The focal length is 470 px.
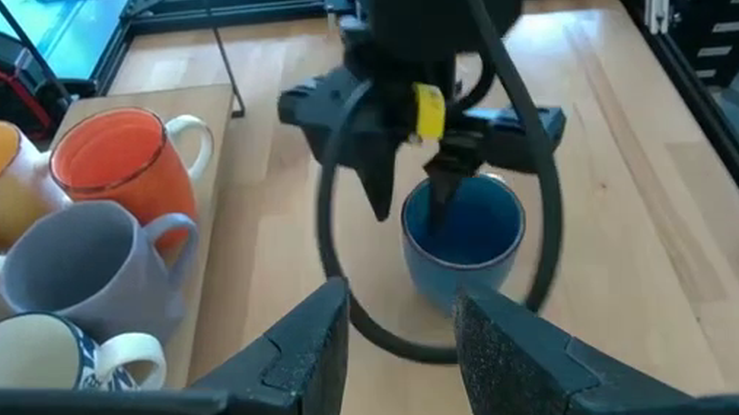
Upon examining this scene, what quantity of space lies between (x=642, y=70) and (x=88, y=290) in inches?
24.86

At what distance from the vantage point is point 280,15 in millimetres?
698

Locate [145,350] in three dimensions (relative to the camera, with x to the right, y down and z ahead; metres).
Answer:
(-0.128, 0.082, 0.264)

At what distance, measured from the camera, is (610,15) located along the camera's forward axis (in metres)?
0.654

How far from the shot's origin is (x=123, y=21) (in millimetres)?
704

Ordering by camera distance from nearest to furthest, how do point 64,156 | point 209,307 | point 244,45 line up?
point 64,156 < point 209,307 < point 244,45

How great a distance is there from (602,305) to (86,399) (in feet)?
1.418

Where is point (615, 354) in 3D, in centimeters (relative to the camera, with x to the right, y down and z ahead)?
(19.4, 11.6, 37.5)

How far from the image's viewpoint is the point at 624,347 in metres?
0.379

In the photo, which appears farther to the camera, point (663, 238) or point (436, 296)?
point (663, 238)

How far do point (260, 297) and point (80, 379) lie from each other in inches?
7.70

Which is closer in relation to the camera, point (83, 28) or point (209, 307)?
point (209, 307)

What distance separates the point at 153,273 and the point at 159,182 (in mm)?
68

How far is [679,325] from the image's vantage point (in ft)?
1.269

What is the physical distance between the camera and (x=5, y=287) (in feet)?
0.922

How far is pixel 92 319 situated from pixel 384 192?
0.674 ft

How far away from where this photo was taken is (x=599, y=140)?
0.515 meters

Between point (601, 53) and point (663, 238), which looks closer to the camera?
point (663, 238)

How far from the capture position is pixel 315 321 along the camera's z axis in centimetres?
7.9

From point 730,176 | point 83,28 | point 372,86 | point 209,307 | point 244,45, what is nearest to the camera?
point 372,86

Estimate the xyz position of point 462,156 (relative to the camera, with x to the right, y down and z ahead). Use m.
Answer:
(0.054, -0.030, 0.279)

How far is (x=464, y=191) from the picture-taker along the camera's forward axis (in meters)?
0.364

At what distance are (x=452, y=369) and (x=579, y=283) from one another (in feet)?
0.452
